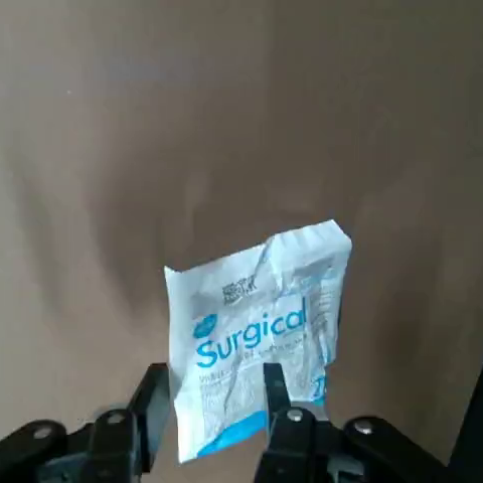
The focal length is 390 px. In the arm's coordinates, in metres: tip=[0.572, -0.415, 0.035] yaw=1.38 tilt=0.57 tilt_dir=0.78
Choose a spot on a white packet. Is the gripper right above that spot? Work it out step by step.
White packet: pixel (253, 338)
Where the gripper would land: (217, 378)
Error right in the image ~ 0.017 m
Error up in the image ~ 0.012 m
Image right, in the arm's axes = (cos(yaw), sin(yaw)) = (cos(1.38), sin(1.38)) = (0.190, 0.982)
Image up, in the arm's axes = (-sin(yaw), cos(yaw)) = (-0.982, 0.190)
Move = error right * image right + error up * image up = 0.017 * (0.190, 0.982) + 0.012 * (-0.982, 0.190) = (-0.009, 0.019) m
Goal = tip + move = (0.572, -0.415) + (-0.009, 0.019) = (0.563, -0.396) m
Length of the move = sqrt((-0.009)**2 + 0.019**2) = 0.021 m
Lined up (within 0.02 m)? 0.021 >= 0.02, so no
